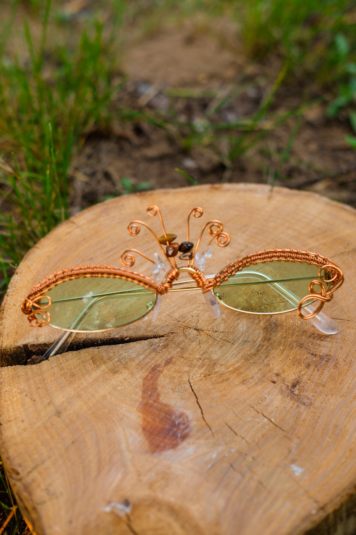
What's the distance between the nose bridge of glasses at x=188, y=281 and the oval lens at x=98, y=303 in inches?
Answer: Straight line: 1.6 in.
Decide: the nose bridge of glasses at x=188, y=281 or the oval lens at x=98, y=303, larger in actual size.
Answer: In real life, the oval lens.
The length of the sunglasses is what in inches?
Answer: Somewhere around 5.6 in.
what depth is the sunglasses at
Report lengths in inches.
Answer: The camera is 11.8 in from the sunglasses.
